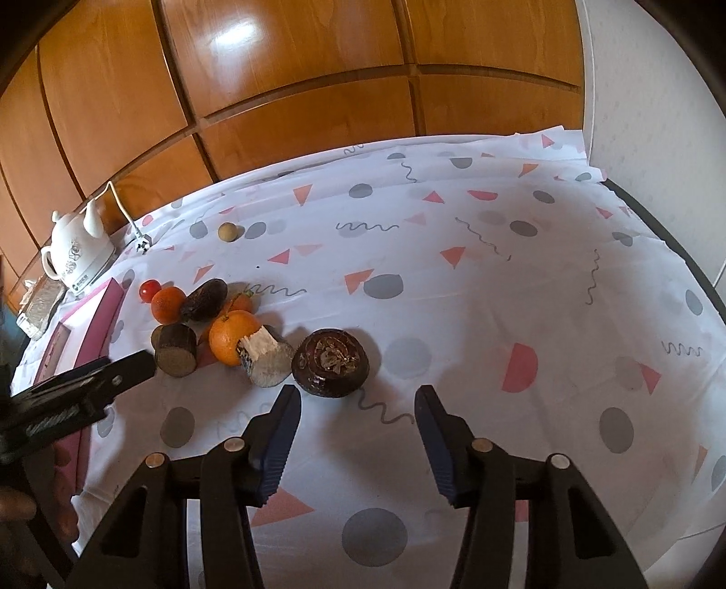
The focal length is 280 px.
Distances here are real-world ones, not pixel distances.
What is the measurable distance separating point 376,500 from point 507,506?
0.080 meters

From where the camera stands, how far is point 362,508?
10.9 centimetres

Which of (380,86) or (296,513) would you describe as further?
(380,86)

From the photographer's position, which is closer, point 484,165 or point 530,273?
point 530,273

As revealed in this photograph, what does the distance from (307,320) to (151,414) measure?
0.147m

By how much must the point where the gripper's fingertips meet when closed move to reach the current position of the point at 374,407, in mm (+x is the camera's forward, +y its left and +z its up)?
(18, -9, -14)

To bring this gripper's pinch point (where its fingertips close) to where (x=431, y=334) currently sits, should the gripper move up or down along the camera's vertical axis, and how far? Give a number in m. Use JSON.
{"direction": "up", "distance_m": 0.025}

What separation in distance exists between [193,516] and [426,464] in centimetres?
13.6

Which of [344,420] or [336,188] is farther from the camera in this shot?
[336,188]

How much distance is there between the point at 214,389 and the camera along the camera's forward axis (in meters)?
0.172

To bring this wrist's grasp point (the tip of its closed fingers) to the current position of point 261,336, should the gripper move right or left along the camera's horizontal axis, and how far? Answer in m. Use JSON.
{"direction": "left", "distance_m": 0.059}

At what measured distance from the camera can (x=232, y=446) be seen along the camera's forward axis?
7.2 centimetres

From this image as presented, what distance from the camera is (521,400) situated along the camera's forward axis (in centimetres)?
12.9

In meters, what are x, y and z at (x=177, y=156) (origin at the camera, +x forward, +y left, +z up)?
(0.382, 0.337, 0.301)

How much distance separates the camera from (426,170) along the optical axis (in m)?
0.300

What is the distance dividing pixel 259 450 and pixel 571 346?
18.3cm

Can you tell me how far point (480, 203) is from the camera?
0.893 ft

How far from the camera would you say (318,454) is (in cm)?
13.2

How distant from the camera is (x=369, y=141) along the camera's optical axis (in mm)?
407

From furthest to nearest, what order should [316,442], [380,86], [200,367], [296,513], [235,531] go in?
[380,86]
[200,367]
[316,442]
[296,513]
[235,531]

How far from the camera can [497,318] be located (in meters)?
0.170

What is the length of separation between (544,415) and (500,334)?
2.39 inches

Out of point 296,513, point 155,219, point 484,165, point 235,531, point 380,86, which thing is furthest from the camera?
point 155,219

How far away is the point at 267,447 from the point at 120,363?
0.398ft

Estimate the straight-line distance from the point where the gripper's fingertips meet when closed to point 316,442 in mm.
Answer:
39

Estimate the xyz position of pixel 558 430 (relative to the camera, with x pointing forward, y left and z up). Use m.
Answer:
(0.110, -0.108, -0.061)

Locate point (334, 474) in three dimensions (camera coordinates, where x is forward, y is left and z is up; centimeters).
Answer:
(12.4, 1.1, -7.9)
